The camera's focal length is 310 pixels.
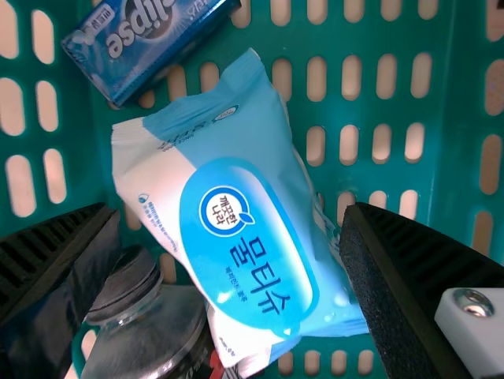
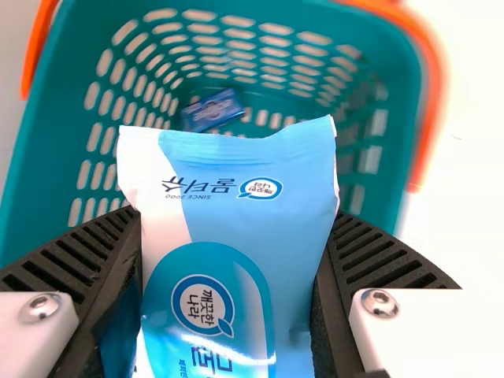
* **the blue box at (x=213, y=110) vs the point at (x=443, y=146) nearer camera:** the point at (x=443, y=146)
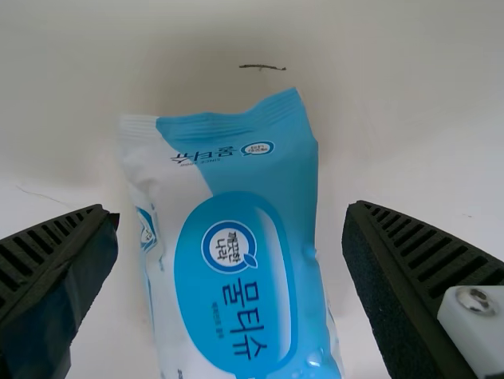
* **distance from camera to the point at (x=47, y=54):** 13.9 cm
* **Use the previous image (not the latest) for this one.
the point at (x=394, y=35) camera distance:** 20.7 cm
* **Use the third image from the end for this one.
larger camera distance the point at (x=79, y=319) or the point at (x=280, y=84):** the point at (x=280, y=84)
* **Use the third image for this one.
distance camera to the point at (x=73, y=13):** 13.6 cm
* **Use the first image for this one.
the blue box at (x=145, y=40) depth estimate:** 13.8 cm
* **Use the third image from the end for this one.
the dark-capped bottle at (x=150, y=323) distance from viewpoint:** 14.6 cm
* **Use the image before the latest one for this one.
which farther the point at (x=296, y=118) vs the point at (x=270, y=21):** the point at (x=296, y=118)
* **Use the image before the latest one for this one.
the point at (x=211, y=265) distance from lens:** 9.0 cm
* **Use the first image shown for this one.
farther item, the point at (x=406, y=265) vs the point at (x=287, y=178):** the point at (x=287, y=178)
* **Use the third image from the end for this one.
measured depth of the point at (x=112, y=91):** 14.5 cm
